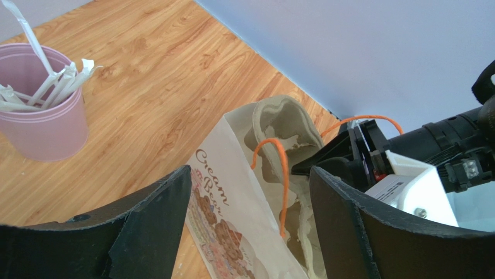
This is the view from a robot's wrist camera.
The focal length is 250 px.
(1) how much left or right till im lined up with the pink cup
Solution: 27.6 cm to the left.
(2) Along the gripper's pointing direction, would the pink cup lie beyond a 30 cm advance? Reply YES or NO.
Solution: NO.
